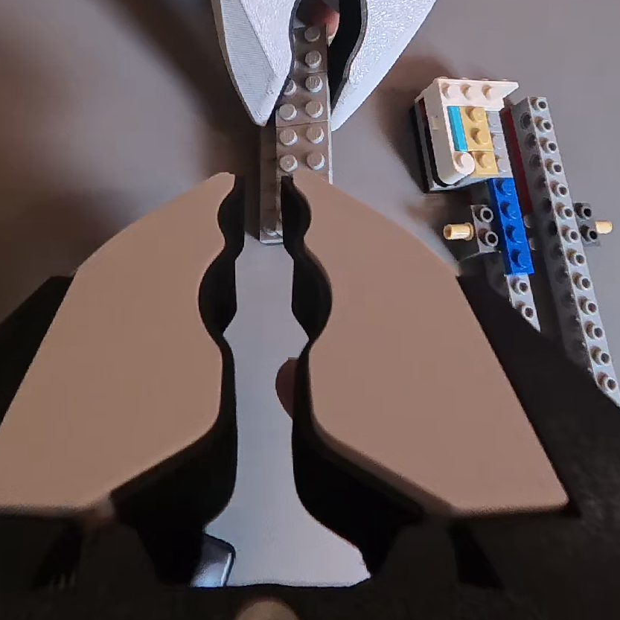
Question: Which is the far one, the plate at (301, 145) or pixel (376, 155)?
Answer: pixel (376, 155)

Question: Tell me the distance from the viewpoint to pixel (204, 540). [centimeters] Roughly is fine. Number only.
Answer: 16

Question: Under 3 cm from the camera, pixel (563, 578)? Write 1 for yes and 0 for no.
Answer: 0

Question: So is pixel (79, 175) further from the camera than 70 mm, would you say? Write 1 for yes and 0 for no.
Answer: 1

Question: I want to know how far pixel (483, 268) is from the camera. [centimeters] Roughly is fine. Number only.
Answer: 21

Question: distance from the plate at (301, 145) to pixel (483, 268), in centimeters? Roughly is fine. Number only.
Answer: 8

